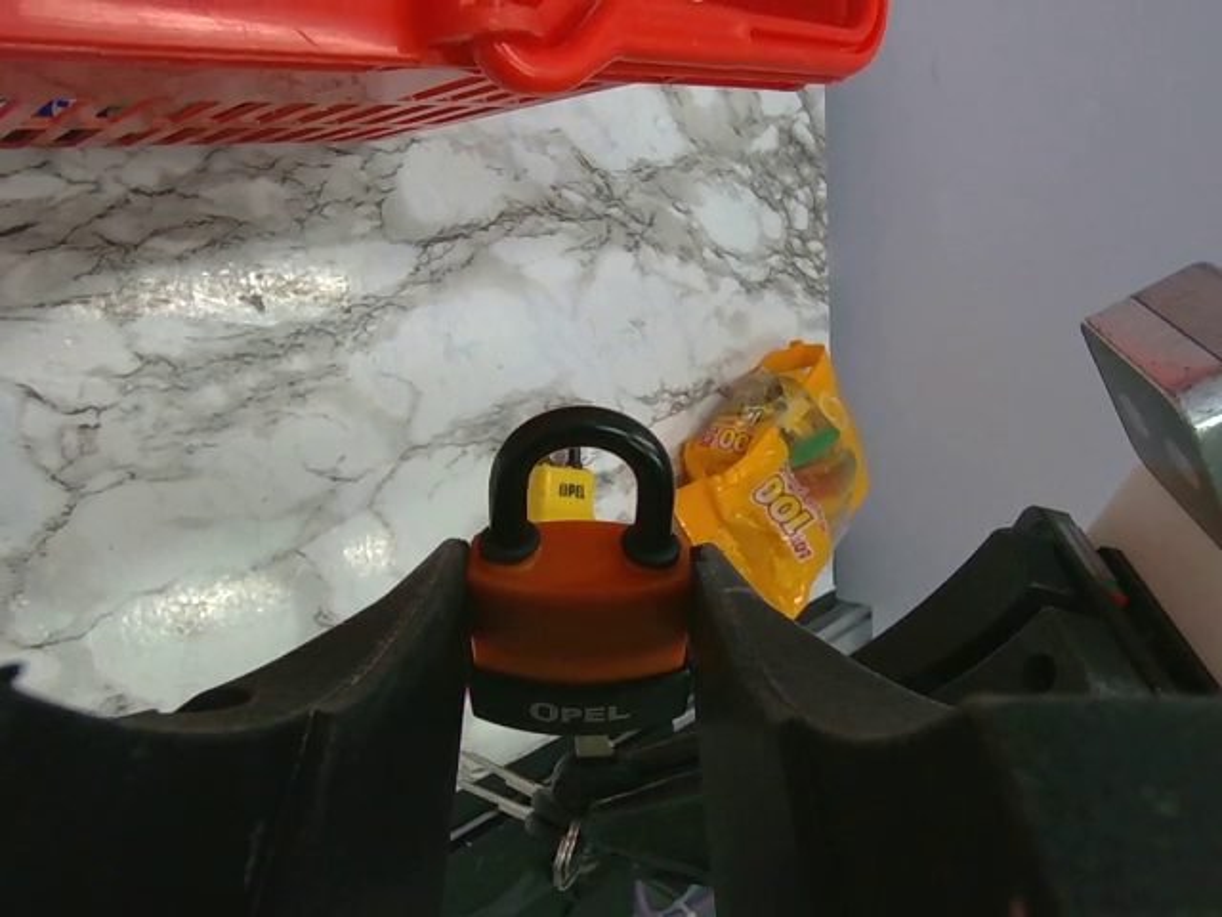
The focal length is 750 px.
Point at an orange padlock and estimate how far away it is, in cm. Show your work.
Location: (579, 602)
Edge pixels: (579, 407), (579, 734)
Size in pixels = 734 - 407 = 327 px
Actual size ≈ 5.9 cm
Distance = focal length × actual size / size in pixels = 750 × 5.9 / 327 = 13.5 cm
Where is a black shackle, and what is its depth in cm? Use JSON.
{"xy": [510, 535], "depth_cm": 13.3}
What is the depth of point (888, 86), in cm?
64.0
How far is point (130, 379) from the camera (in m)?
0.297
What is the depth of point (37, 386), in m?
0.276
